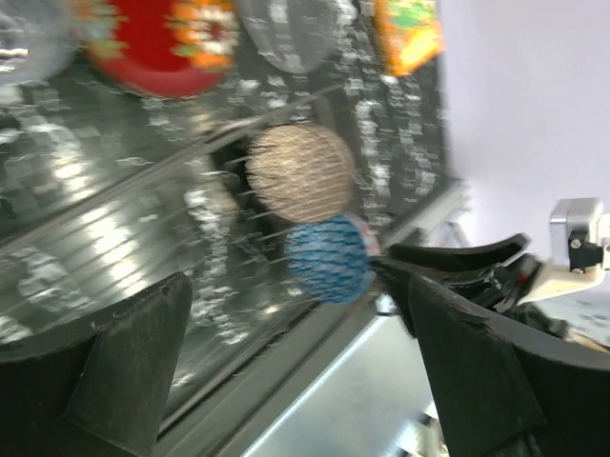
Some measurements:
Tell me how far into the scene the red plate at (164, 48) sits, measured from the camera. Answer in a sentence.
=> As far as I can tell, the red plate at (164, 48) is 35.4 cm from the camera.
What's the range from the camera to the blue patterned bowl at (329, 251)? Answer in a sentence.
=> The estimated depth of the blue patterned bowl at (329, 251) from the camera is 44.7 cm.
Looking at the image, does the red plate at (164, 48) sit to the right of the end effector?
=> nope
distance left right from fingers to the blue patterned bowl at (329, 251)? Answer in a sentence.
=> The arm's lateral step to align the jaws with the blue patterned bowl at (329, 251) is 2.8 cm right.
